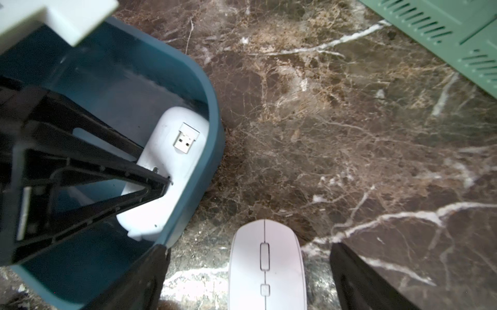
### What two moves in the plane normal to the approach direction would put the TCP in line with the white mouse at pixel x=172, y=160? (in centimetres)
Left by 6.4 centimetres, up by 1.8 centimetres.

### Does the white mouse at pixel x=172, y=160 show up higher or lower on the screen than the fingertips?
Higher.

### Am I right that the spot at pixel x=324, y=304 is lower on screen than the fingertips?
Yes.

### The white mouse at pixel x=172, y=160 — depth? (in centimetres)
14.7 centimetres.

